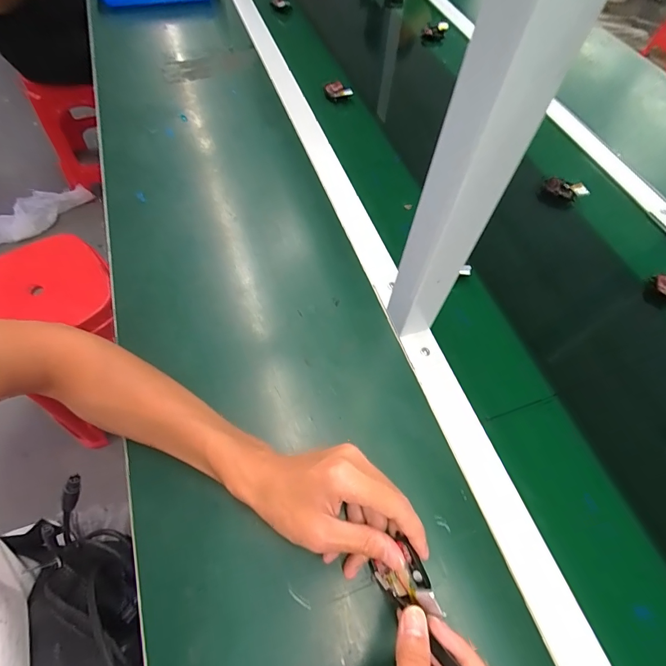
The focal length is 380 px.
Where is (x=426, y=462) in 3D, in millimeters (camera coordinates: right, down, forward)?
(93, 128, 371)

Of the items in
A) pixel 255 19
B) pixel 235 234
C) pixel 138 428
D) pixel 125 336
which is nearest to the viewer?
pixel 138 428

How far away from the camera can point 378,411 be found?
0.408 metres

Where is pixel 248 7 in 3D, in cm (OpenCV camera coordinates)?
(-18.7, -71.9, 82.9)

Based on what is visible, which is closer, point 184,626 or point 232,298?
point 184,626

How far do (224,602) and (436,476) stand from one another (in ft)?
0.696

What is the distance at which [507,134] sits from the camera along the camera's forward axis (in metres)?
0.221

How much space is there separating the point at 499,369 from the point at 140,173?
61.8 centimetres

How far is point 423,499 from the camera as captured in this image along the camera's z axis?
352 millimetres

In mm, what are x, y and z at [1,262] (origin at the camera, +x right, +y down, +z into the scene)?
(-682, -145, 773)

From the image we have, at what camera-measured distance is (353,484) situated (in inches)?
10.54

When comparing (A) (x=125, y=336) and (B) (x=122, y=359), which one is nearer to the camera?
(B) (x=122, y=359)

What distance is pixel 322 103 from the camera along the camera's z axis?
0.673 m

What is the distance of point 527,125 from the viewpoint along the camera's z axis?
0.726ft

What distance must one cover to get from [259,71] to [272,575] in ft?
2.553

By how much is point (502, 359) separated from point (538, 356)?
334 mm

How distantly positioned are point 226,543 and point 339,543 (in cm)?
11.5

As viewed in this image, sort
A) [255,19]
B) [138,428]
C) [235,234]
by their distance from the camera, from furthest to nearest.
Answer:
[255,19]
[235,234]
[138,428]

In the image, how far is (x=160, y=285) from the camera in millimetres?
446

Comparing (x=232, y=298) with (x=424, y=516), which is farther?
(x=232, y=298)

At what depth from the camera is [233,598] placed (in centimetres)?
30.9

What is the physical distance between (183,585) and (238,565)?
0.047m

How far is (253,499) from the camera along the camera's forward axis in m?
0.295
